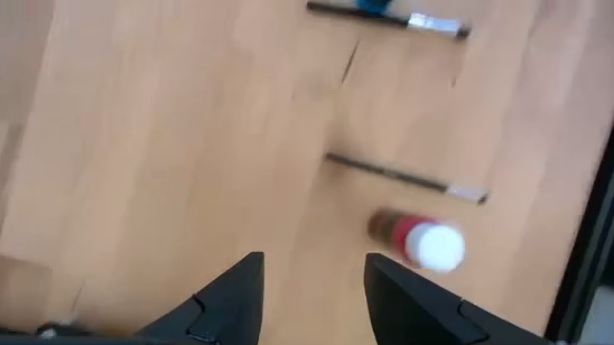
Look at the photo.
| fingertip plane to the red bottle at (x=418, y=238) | 9.7 cm |
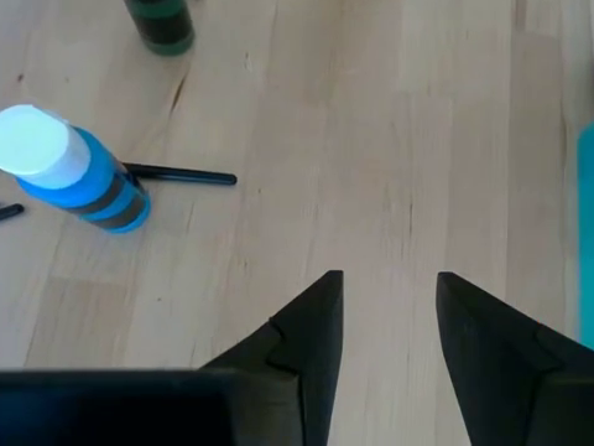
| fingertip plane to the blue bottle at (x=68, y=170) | 5.5 cm |
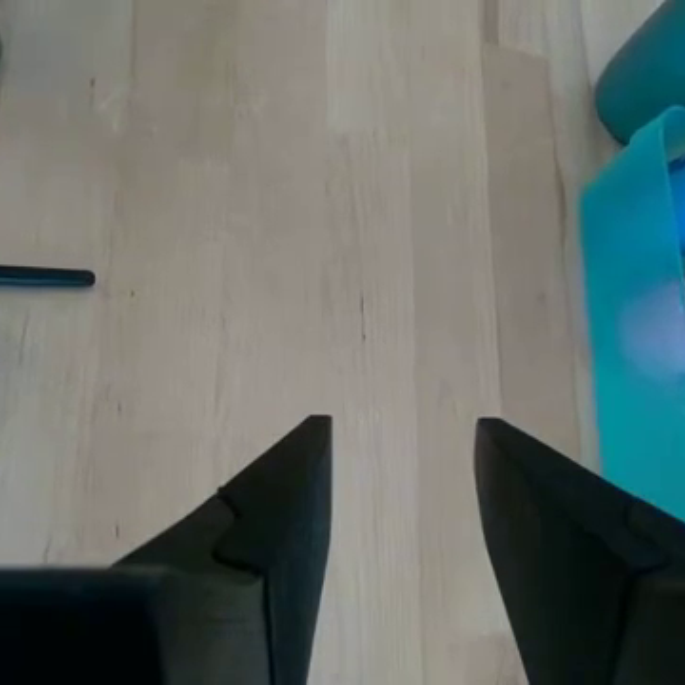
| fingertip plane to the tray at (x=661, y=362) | 16.9 cm |
